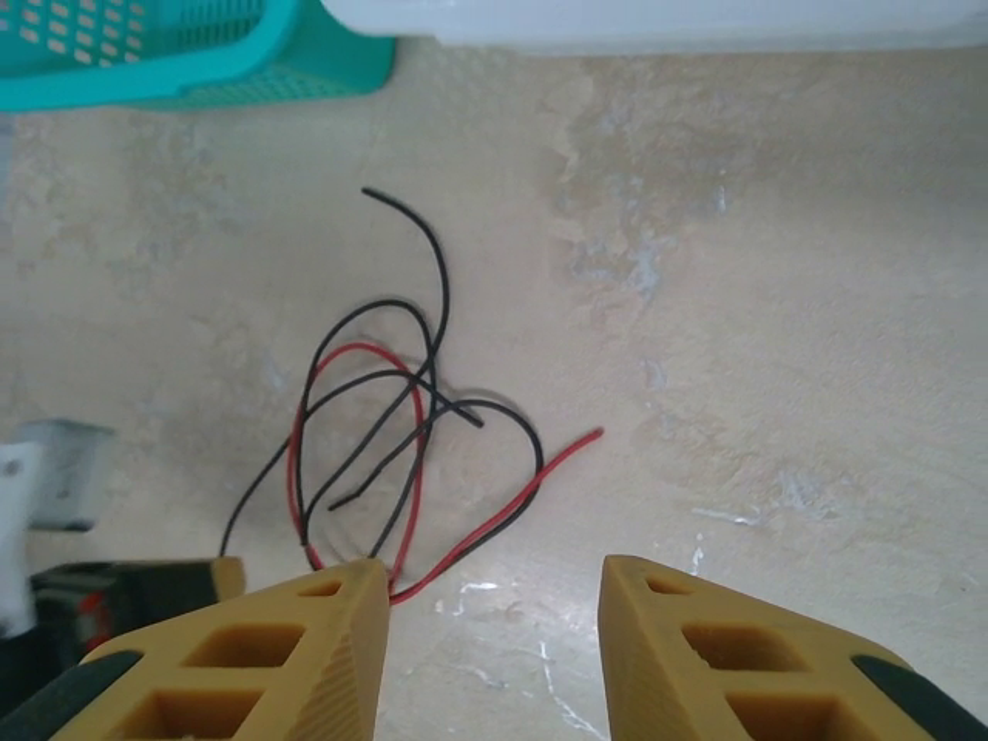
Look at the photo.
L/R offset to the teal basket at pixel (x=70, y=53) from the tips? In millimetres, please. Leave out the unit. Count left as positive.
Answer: 262
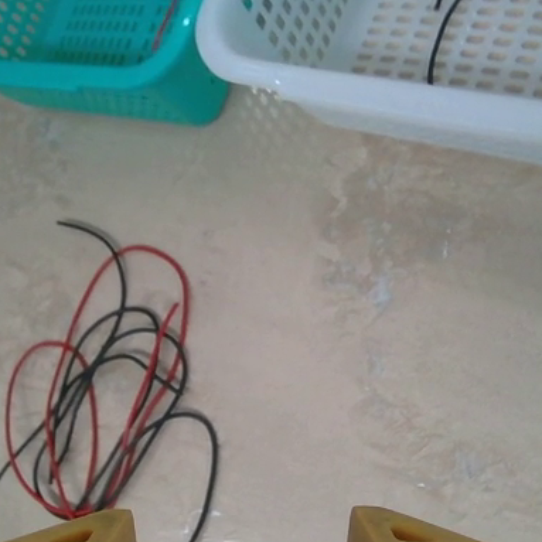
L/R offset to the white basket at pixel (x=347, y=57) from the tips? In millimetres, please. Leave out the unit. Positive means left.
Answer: -66
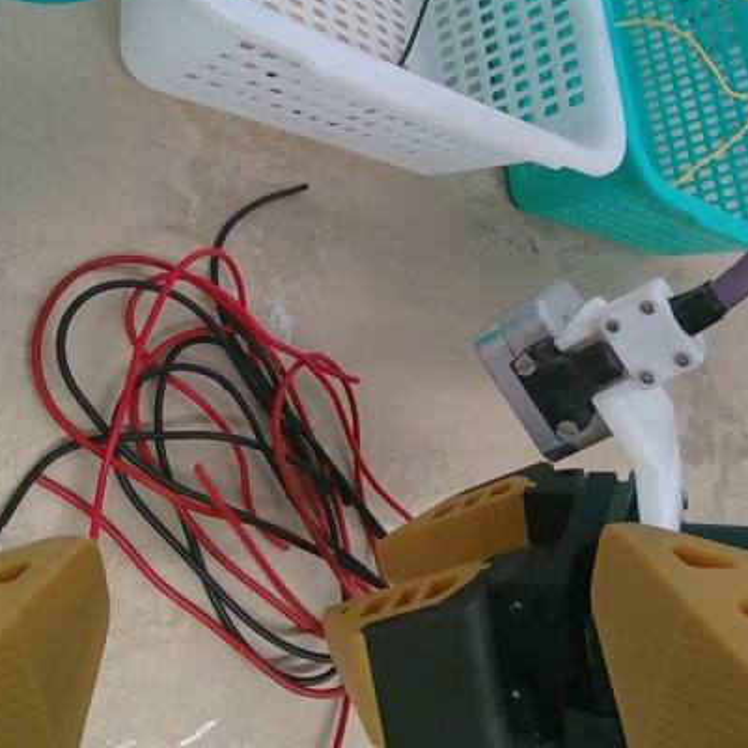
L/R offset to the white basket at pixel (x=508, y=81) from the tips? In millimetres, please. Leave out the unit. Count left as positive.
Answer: -93
